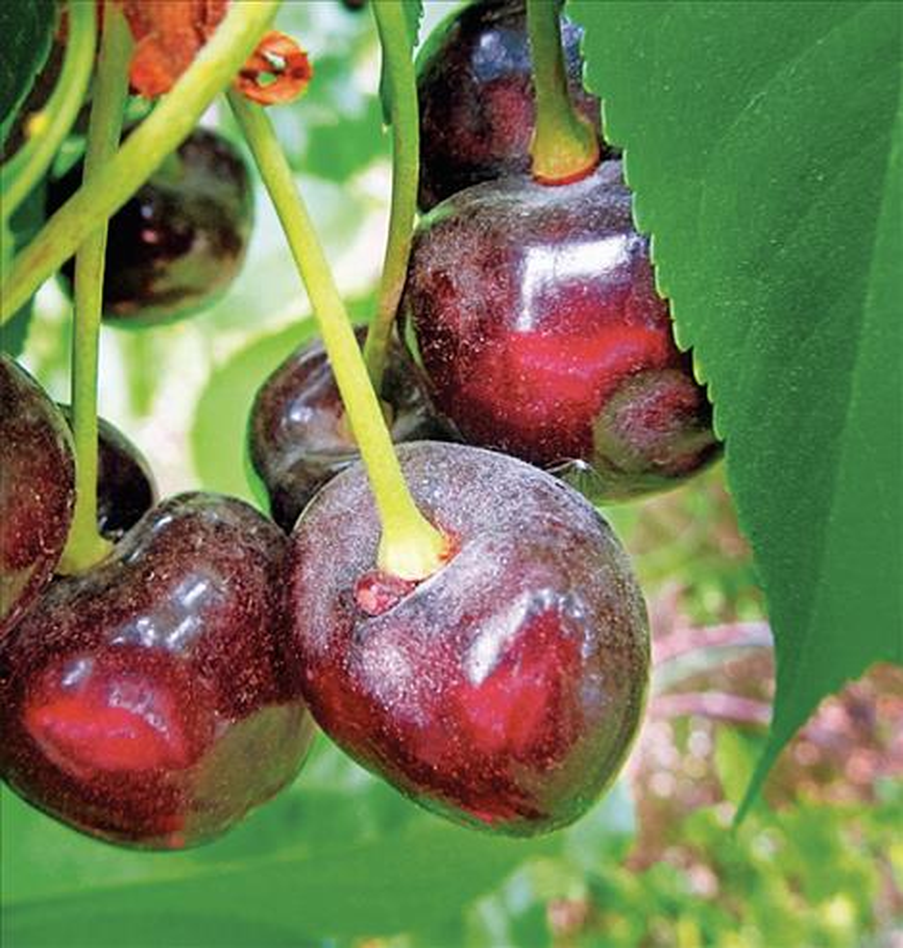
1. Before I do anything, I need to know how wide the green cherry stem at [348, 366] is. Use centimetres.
Approximately 0.2 cm.
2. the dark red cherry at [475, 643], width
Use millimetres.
I'd estimate 26 mm.
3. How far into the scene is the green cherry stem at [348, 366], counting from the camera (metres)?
0.155 m, roughly.
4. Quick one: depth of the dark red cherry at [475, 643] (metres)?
Close to 0.154 m.
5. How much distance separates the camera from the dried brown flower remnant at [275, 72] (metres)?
Depth: 0.156 m.
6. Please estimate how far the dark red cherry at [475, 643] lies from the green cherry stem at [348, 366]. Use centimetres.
approx 1.9 cm
